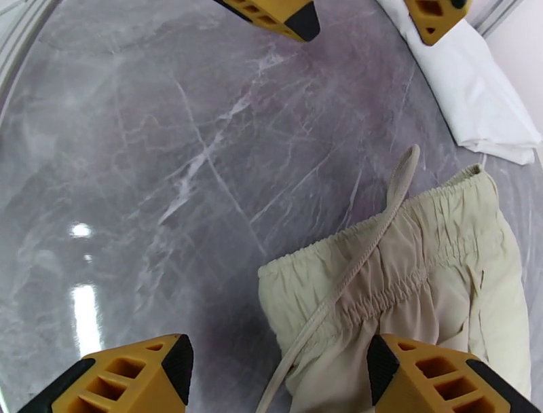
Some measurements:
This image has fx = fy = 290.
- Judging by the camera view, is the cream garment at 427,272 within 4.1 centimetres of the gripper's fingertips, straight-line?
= No
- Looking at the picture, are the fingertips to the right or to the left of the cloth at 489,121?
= left
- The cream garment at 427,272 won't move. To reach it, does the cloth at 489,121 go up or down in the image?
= down
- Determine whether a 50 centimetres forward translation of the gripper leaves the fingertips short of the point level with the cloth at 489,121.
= No
